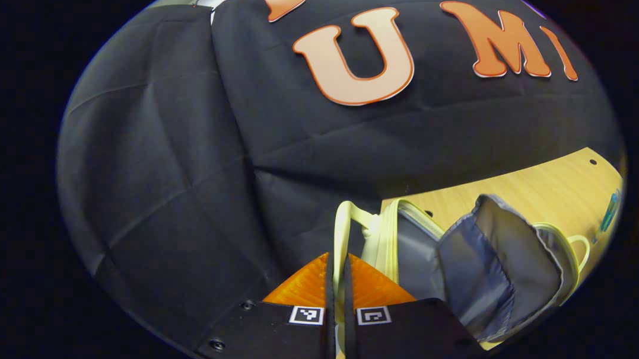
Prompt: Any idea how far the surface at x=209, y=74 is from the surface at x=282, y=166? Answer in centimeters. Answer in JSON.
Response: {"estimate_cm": 47.5}

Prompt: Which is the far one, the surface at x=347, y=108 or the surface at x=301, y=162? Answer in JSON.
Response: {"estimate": "surface at x=301, y=162"}

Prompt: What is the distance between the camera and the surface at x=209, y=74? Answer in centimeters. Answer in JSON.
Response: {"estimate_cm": 47.6}

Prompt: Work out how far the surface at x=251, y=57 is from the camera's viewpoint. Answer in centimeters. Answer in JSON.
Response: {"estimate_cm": 48.5}

